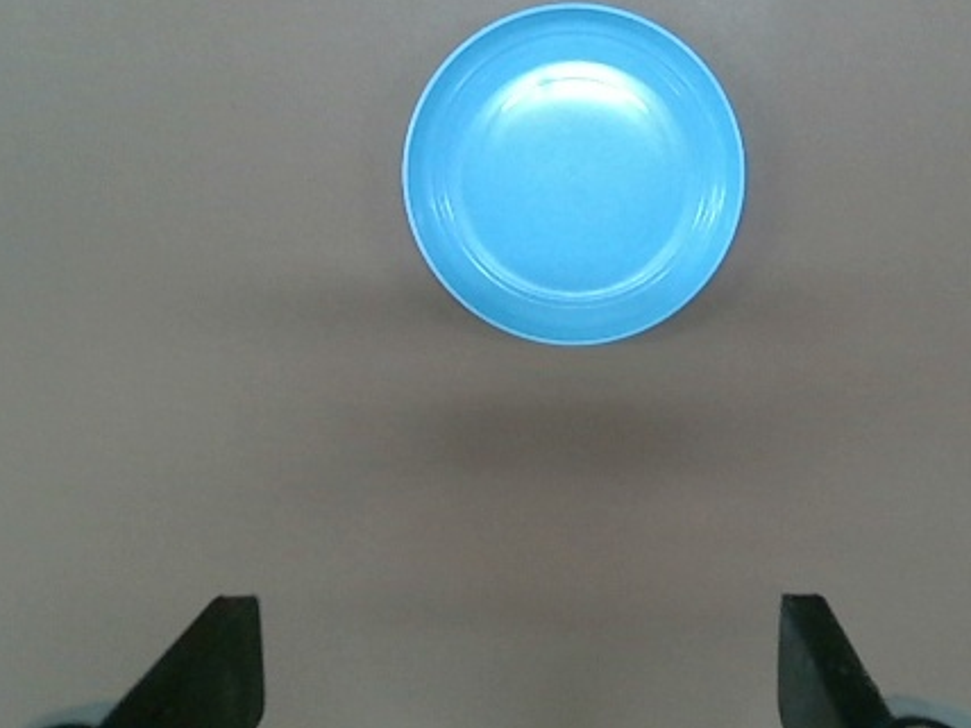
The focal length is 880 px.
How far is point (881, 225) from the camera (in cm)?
53.5
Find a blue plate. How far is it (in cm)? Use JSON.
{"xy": [575, 148], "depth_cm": 51.8}
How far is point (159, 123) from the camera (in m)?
0.519
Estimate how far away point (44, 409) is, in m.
0.553
